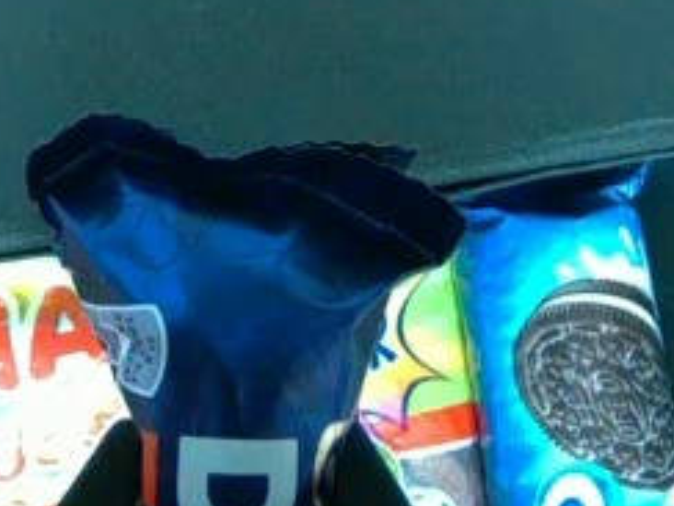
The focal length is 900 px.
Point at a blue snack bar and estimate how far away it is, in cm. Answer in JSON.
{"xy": [586, 460], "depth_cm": 18.7}
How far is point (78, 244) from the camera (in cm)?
8.1
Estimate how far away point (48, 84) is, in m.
0.158
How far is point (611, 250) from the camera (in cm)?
19.1
